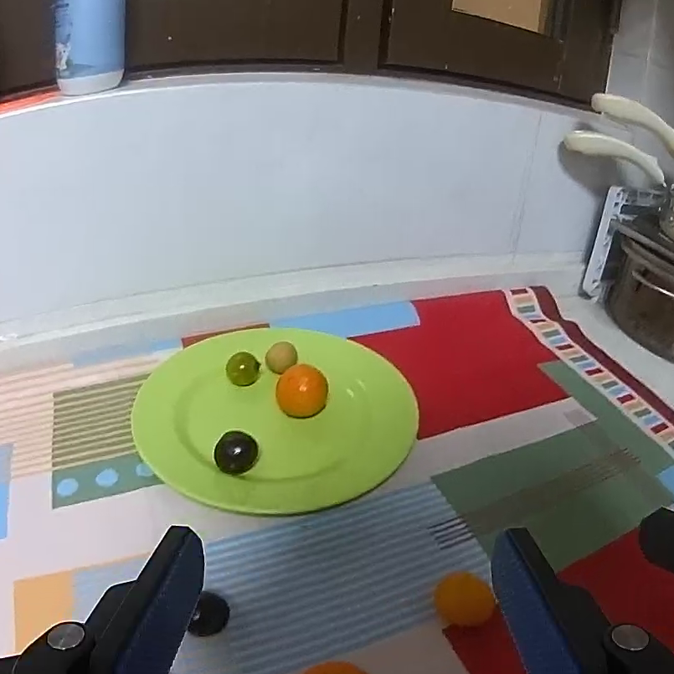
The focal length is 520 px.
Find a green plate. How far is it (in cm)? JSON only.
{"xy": [337, 455], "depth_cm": 36.9}
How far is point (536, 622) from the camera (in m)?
0.09
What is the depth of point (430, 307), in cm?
54.4
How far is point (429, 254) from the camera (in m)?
0.54
